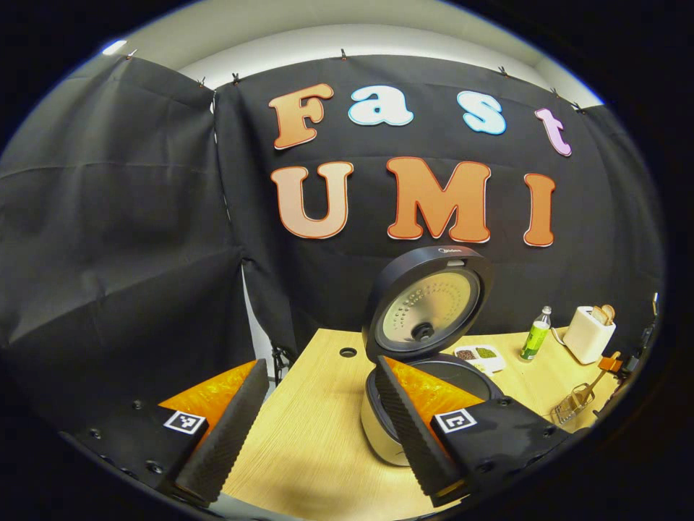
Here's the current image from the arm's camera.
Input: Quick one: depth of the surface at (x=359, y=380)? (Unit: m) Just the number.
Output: 0.543
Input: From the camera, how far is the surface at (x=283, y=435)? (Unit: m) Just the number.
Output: 0.327
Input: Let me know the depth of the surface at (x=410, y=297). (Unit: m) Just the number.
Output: 0.328
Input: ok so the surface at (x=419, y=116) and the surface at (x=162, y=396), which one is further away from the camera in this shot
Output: surface at (x=419, y=116)
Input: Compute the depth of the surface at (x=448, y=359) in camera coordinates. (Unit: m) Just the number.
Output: 0.385
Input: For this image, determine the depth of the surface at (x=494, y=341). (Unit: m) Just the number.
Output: 0.666
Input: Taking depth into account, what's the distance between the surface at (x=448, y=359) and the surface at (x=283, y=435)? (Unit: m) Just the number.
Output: 0.375
